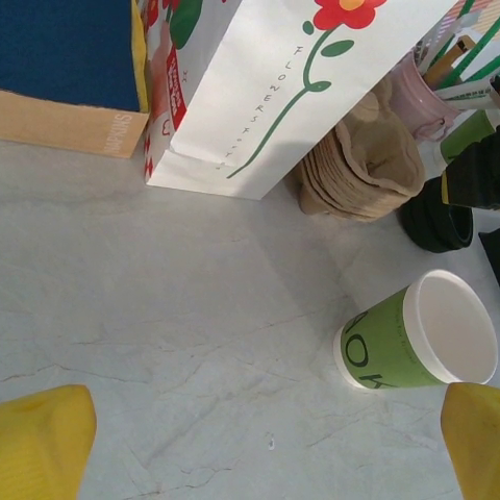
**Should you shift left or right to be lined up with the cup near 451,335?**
right

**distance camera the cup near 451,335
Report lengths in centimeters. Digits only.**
32.5

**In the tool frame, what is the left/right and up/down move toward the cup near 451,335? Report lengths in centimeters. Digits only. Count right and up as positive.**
14.9, -13.1

